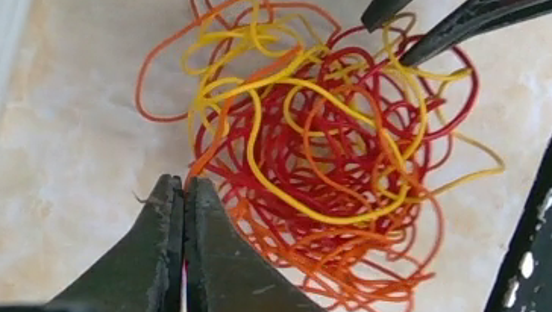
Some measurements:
1. What's the z-distance of the point at (x=263, y=64) from the camera?
0.303 m.
2. What's the z-distance of the point at (x=399, y=150) from the camera?
0.255 m.
3. What's the z-distance of the point at (x=52, y=68) from the camera?
0.281 m.
4. What's the z-distance of the point at (x=451, y=223) from the camera?
0.334 m.
5. What's the z-distance of the point at (x=159, y=126) from the camera?
0.295 m.
